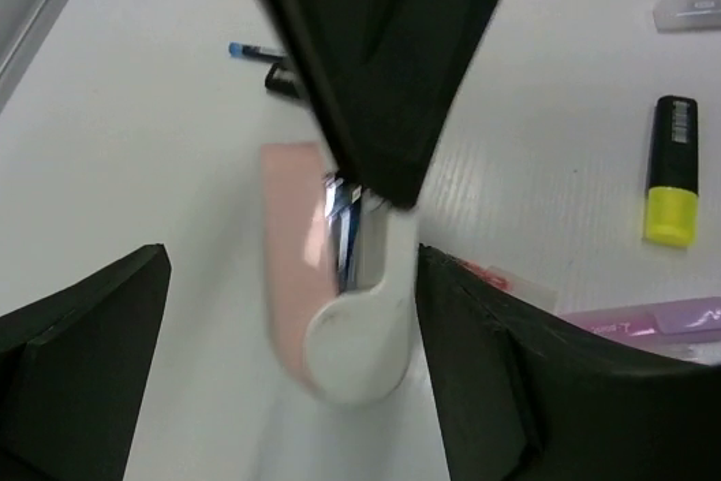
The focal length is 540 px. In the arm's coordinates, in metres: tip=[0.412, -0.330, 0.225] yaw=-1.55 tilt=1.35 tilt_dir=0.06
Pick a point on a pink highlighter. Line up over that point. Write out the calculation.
Pink highlighter: pixel (691, 320)
Where the gripper would land: (285, 261)
Offset right in the picture ≈ 0.187 m
Offset up in the picture ≈ 0.019 m, ignoring height (the point only appears below the landing spot because of the viewpoint)
Picture right, in the arm's axes = (cos(yaw), sin(yaw)) = (cos(-1.55), sin(-1.55)) = (0.021, -1.000)
Picture up, in the arm's axes = (-sin(yaw), cos(yaw)) = (1.000, 0.021)
Move = offset right · picture right + offset up · picture up = 0.187 · (0.021, -1.000) + 0.019 · (1.000, 0.021) = (0.023, -0.187) m
Target = tip + move = (0.412, -0.330) + (0.023, -0.187) = (0.435, -0.517) m
Length of the move = √(0.023² + (-0.187)²) = 0.188 m
Lined up before moving (within 0.02 m)? 0.188 ≥ 0.02, so no
